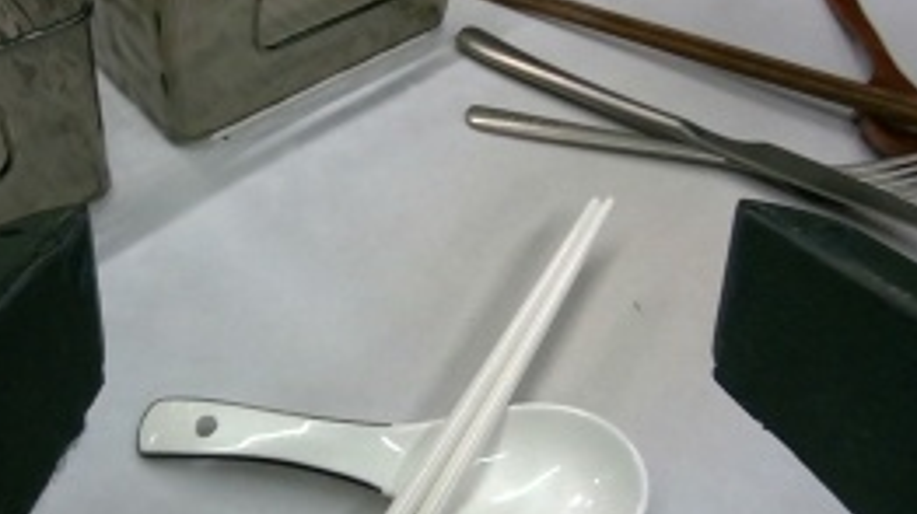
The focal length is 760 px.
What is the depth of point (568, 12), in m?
0.372
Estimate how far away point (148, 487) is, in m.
0.203
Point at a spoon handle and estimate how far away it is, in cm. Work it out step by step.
Position in the image: (187, 428)
Opposite edges: (143, 423), (399, 460)
Apparent size = sqrt((399 - 143)^2 + (460 - 423)^2) = 259 px
Real size: about 7.2 cm
Distance from the camera = focal length * real size / apparent size = 760 * 7.2 / 259 = 21.1 cm
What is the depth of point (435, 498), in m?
0.200
